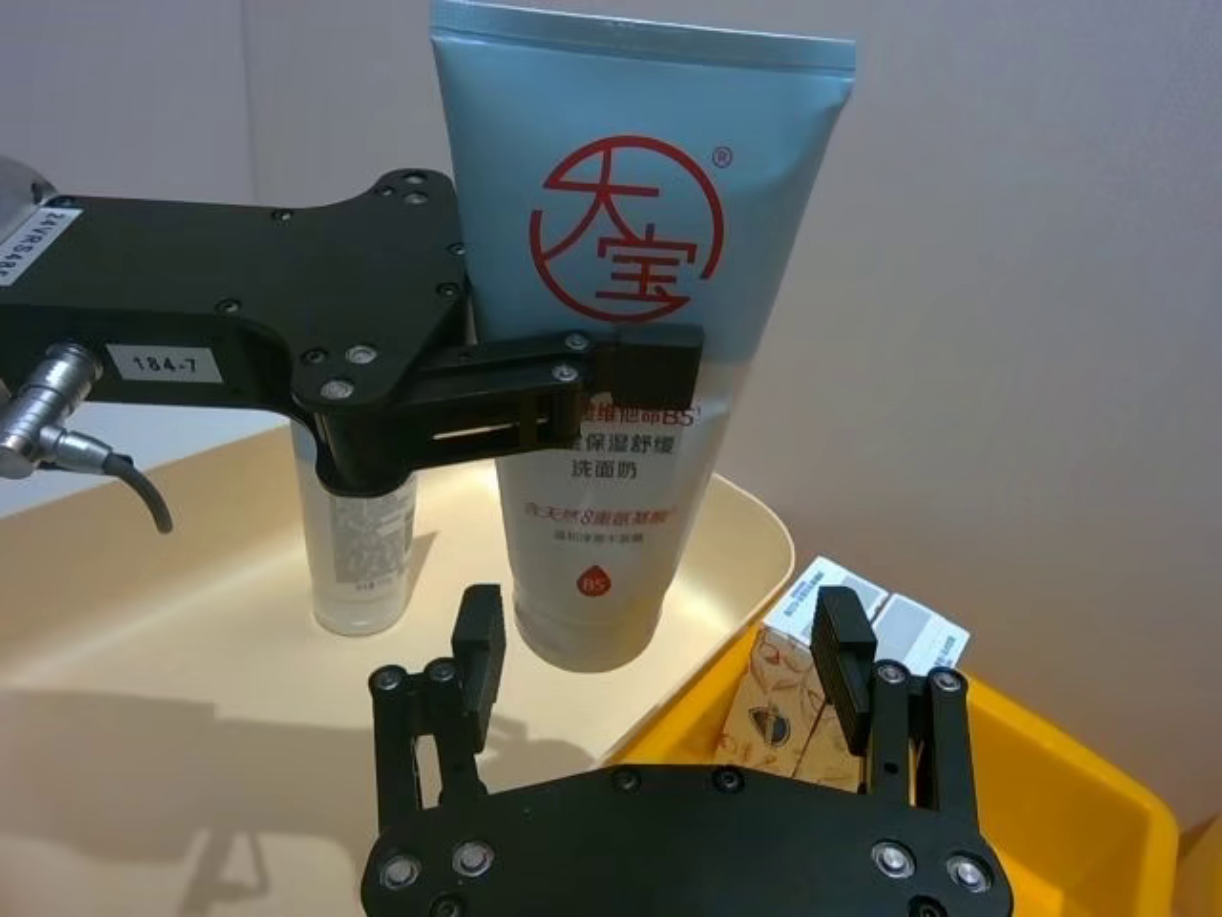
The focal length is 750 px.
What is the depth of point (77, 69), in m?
0.515
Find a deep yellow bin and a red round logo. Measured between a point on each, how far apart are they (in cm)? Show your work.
Deep yellow bin: pixel (1083, 839), depth ≈ 32.2 cm
Red round logo: pixel (634, 205), depth ≈ 14.2 cm
Offset in the image plane ≈ 29.2 cm
Depth offset = 32.2 - 14.2 = 18.0 cm
Straight-line distance = sqrt(offset in the image plane^2 + depth offset^2) = sqrt(29.2^2 + 18.0^2) = 34.3 cm
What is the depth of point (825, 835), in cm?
11.1
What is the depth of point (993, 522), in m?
0.343
